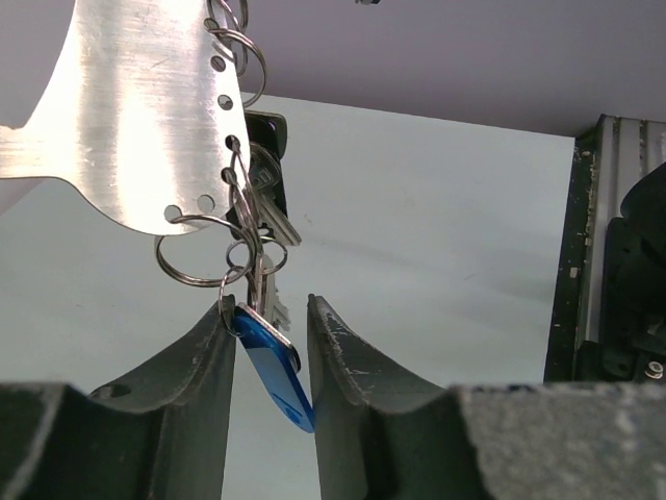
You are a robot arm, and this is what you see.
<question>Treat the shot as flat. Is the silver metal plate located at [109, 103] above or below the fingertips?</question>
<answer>The silver metal plate located at [109, 103] appears above the fingertips in the shot.</answer>
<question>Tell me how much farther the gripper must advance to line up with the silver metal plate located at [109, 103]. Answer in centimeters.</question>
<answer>That'd be 1.0 centimeters.</answer>
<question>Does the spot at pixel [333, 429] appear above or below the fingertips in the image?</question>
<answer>In the image, the spot at pixel [333, 429] is below the fingertips.</answer>
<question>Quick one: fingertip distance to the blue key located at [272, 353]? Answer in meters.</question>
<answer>Looks like 0.022 meters.</answer>
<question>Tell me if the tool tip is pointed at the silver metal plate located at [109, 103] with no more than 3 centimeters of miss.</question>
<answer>no</answer>
